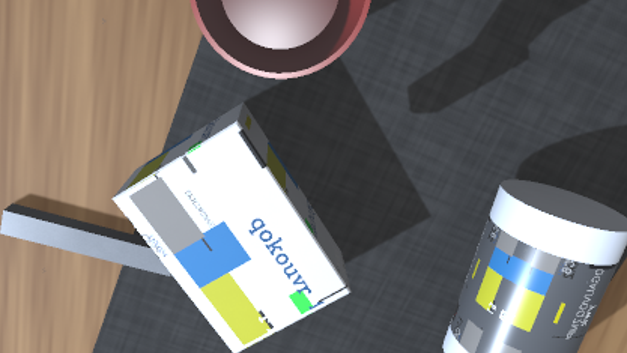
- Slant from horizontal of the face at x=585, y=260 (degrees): 1°
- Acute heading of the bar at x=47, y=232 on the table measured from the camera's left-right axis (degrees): 18°
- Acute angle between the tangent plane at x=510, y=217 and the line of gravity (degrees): 17°
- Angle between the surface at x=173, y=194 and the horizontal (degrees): 0°
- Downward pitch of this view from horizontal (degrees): 71°
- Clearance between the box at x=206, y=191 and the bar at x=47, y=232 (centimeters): 0.7 centimetres
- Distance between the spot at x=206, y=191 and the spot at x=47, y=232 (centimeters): 9.2 centimetres
